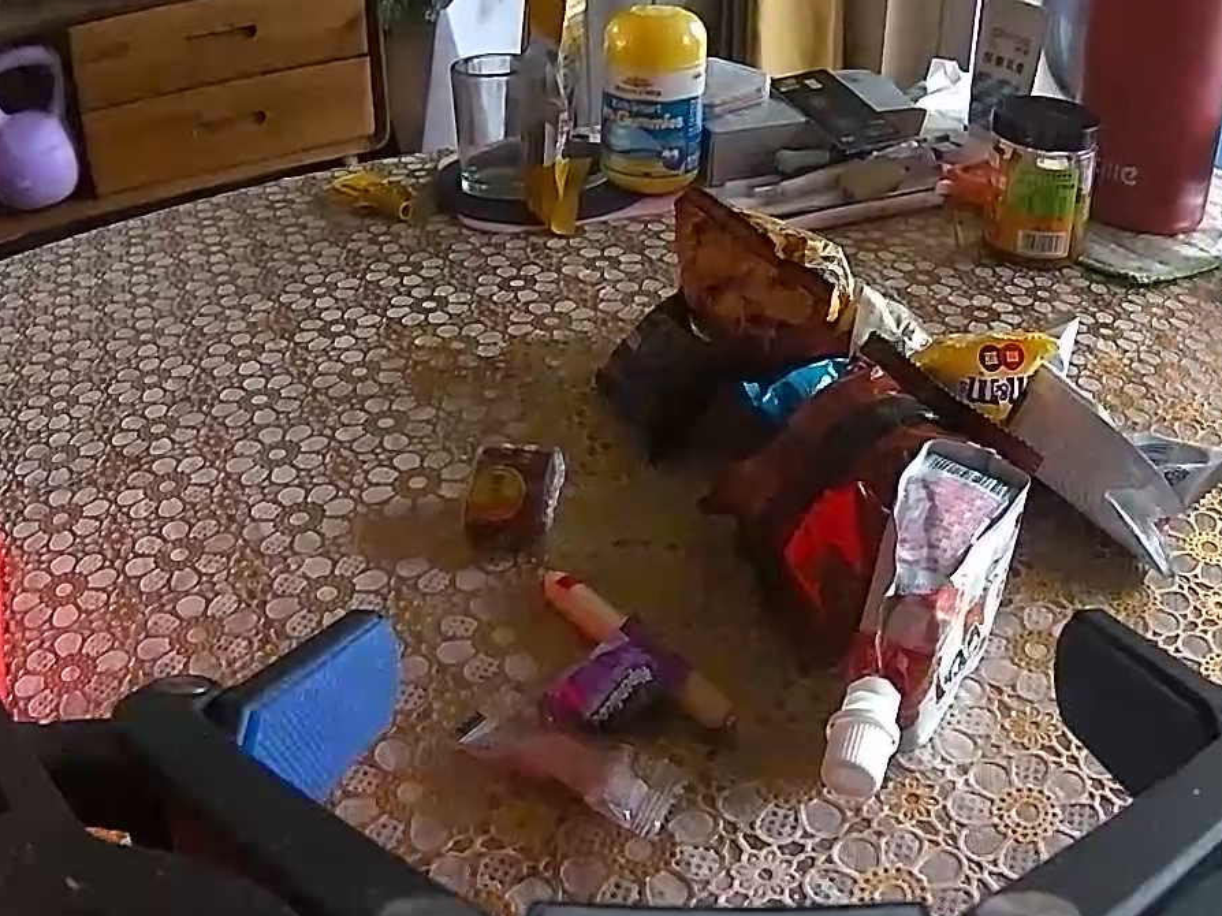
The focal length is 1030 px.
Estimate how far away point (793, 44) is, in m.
1.684
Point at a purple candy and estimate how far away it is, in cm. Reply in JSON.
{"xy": [608, 678], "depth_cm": 28.1}
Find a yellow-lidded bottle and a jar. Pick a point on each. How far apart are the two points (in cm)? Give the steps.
Yellow-lidded bottle: pixel (654, 100), depth ≈ 57.5 cm
Jar: pixel (1035, 175), depth ≈ 52.9 cm
Offset across the image ≈ 21.4 cm
Depth offset = 57.5 - 52.9 = 4.6 cm
Distance = sqrt(offset across the image^2 + depth offset^2) = sqrt(21.4^2 + 4.6^2) = 21.9 cm
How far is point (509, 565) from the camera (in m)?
0.341
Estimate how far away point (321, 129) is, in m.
1.559
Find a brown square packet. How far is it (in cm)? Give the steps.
Location: (513, 494)
Edges: (465, 491), (556, 504)
Size in pixels = sqrt((556 - 465)^2 + (504 - 491)^2) = 92 px
Actual size ≈ 3.2 cm
Distance = focal length * actual size / size in pixels = 1030 * 3.2 / 92 = 35.8 cm
